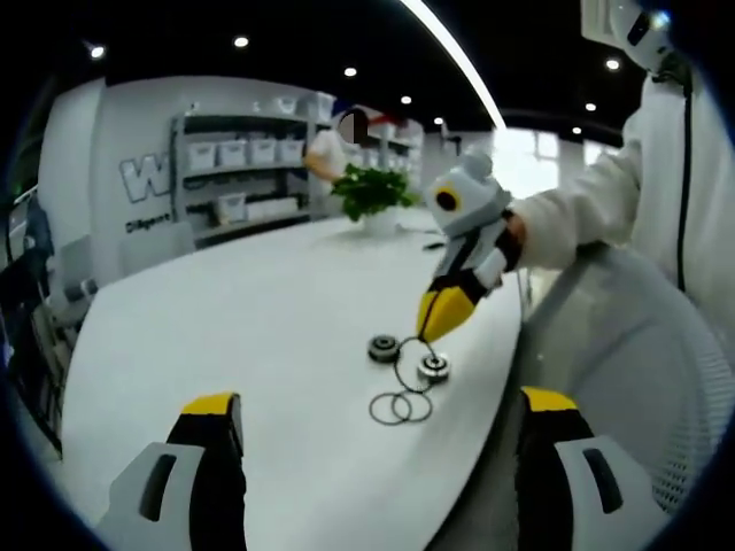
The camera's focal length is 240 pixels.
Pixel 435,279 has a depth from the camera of 24 centimeters.
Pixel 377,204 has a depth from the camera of 91 centimeters.
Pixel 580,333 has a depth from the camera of 21 centimeters.
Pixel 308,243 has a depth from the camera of 91 centimeters.
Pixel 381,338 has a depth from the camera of 32 centimeters.
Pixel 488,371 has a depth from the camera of 28 centimeters.
